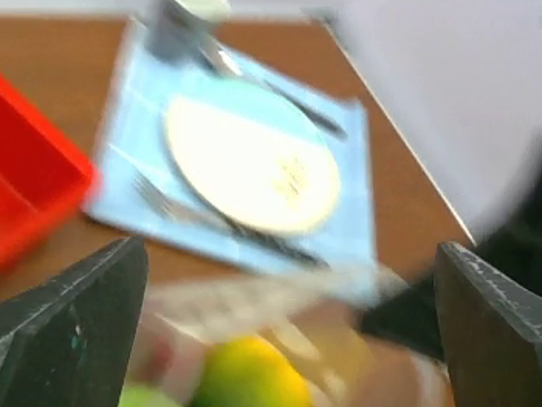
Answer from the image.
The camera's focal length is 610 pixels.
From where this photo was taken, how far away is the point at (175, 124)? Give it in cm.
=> 63.1
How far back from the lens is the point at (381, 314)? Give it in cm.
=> 26.9
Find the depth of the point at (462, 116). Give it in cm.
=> 84.4
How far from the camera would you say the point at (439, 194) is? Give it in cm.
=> 82.2
